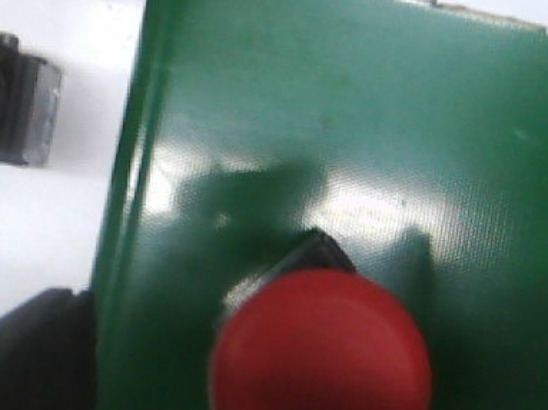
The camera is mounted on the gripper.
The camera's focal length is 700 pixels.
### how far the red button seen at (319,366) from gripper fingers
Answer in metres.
0.004 metres

